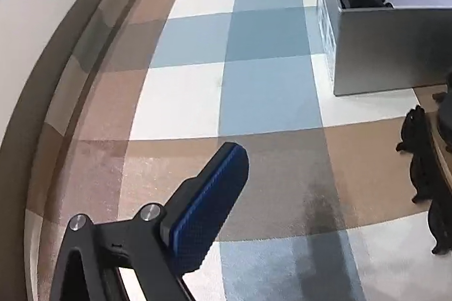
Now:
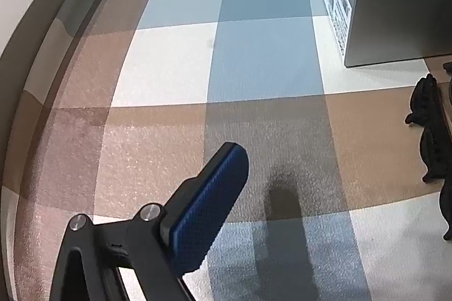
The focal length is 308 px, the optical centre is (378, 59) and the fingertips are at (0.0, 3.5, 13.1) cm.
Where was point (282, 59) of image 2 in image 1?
[283, 95]
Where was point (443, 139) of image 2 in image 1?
[430, 164]
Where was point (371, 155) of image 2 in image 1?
[365, 180]
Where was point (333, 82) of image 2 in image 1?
[330, 115]
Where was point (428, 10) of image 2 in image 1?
[415, 45]
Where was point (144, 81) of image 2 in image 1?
[159, 117]
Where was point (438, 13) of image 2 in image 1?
[425, 47]
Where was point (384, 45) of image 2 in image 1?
[374, 77]
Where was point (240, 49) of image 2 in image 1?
[245, 86]
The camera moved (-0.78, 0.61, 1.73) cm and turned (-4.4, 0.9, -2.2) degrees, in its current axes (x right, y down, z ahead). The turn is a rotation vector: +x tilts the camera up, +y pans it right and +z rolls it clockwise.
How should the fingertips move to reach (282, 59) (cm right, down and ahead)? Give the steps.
In image 1: (283, 95)
Lens distortion: small
Corrected for the turn = (283, 95) rotated by (4.4, -0.9, 2.2) degrees = (277, 68)
Shift in y = 68 - 59 = 9 px, too small to triangulate
Depth ≈ 16.9 cm
Right of the camera ≈ -5.5 cm
Down from the camera ≈ 0.0 cm
Offset = (right, down, depth) - fingertips = (-5.5, 0.0, 16.9) - (0.0, 3.5, 13.1) = (-5.5, -3.5, 3.8) cm
Is that point where the fingertips would close? no
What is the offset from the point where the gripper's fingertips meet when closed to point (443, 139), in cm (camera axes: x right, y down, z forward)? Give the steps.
In image 1: (430, 164)
Lens distortion: small
Corrected for the turn = (430, 164) rotated by (4.4, -0.9, 2.2) degrees = (420, 140)
Shift in x = 420 - 443 = -23 px
Pixels from centre = 420 - 378 = 42 px
Depth = (focal length · move right - pixels from centre · move ahead) / shift = (308 · (-0.78) - 42 · 1.73) / (-23) = (-240.24 - 72.66) / (-23) = -312.9 / (-23) = 13.6 cm
Right of the camera ≈ 3.0 cm
Down from the camera ≈ 3.7 cm
Offset = (right, down, depth) - fingertips = (3.0, 3.7, 13.6) - (0.0, 3.5, 13.1) = (3.0, 0.2, 0.5) cm
Is that point where the fingertips would close? maybe
